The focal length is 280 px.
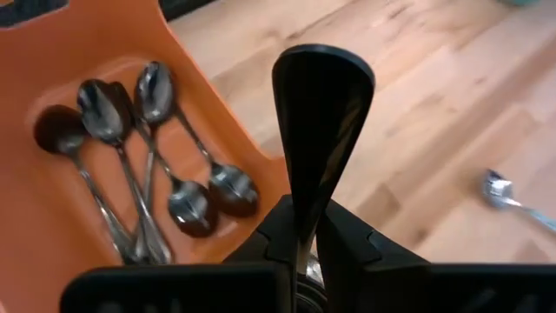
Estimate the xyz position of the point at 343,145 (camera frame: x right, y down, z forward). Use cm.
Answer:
(1.5, -0.3, 6.9)

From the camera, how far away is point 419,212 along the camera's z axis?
1.108 ft

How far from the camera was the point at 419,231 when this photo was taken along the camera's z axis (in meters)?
0.331

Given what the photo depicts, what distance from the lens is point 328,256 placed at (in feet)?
0.260

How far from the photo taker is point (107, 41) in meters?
0.294

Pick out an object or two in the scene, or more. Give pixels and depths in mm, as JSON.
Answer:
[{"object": "dark spoon", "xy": [321, 130], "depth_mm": 68}]

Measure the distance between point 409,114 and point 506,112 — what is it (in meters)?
0.157

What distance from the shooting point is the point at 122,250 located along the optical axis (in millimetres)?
268

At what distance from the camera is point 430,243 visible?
33.0 cm

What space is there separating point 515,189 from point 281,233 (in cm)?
43.0

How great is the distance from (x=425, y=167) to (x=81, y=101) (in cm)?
39.6

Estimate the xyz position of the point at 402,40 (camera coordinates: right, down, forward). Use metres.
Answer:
(0.177, -0.172, 0.405)

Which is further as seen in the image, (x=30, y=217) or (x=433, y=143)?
(x=433, y=143)

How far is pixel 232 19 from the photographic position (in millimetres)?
368

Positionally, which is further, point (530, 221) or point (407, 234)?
point (530, 221)

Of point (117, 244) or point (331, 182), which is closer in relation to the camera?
point (331, 182)

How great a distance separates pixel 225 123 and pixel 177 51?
0.083 meters

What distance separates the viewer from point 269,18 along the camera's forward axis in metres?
0.378
